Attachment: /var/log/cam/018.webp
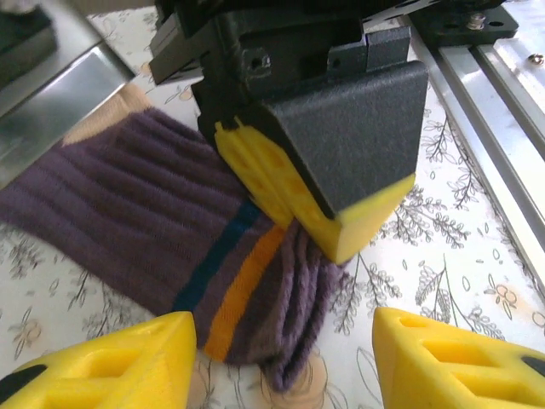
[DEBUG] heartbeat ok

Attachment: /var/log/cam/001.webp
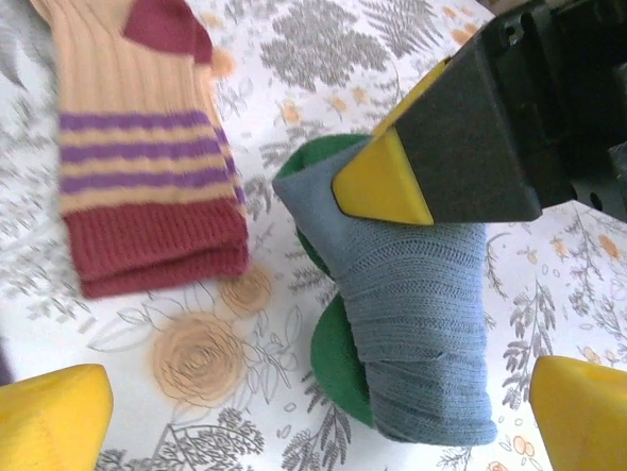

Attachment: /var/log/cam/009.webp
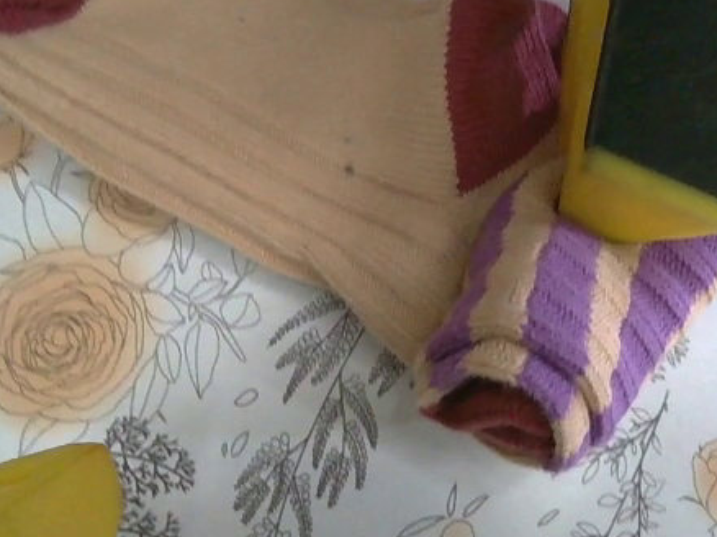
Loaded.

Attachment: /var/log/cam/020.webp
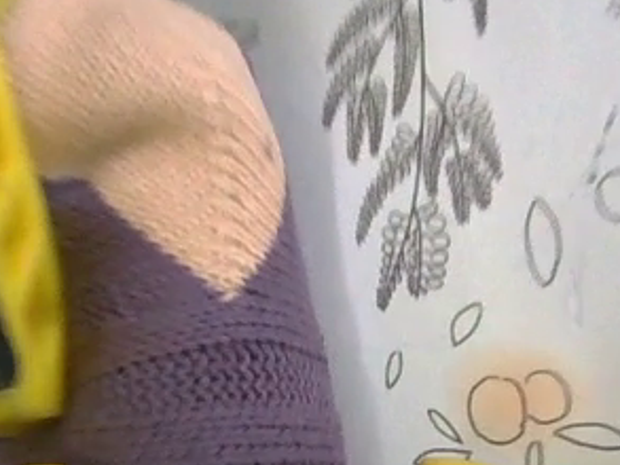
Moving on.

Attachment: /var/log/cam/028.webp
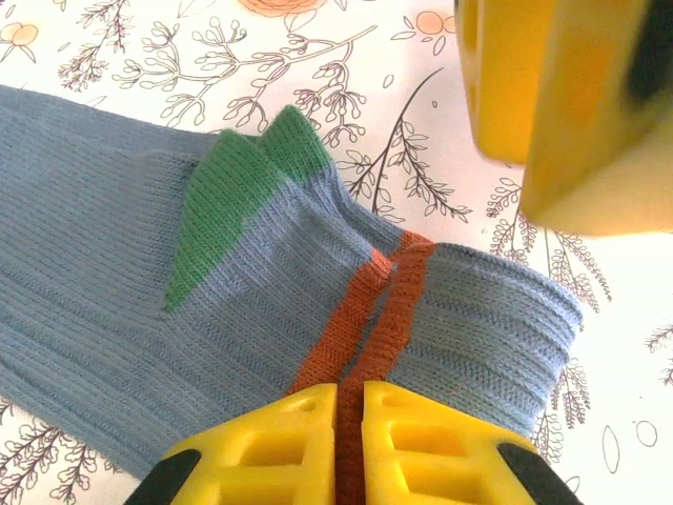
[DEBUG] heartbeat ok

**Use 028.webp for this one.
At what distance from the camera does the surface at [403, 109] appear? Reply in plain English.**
The depth is 148 mm.

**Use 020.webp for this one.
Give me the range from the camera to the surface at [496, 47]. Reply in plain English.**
The depth is 119 mm.

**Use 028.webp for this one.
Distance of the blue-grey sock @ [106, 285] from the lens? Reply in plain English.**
116 mm or so.

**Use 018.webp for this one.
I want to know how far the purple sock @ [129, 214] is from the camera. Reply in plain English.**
Close to 158 mm.

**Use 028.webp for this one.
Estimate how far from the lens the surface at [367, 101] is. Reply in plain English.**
It's roughly 149 mm from the lens.

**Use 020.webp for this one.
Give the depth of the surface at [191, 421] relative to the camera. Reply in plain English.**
Its depth is about 97 mm.

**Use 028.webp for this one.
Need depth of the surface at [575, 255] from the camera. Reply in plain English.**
Looks like 128 mm.

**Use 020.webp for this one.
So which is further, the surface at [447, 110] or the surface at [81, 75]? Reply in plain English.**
It would be the surface at [447, 110].

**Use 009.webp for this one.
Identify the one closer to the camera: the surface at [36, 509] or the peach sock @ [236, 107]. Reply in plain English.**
Pretty sure it's the surface at [36, 509].

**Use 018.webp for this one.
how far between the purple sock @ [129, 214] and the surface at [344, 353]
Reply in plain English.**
About 115 mm.

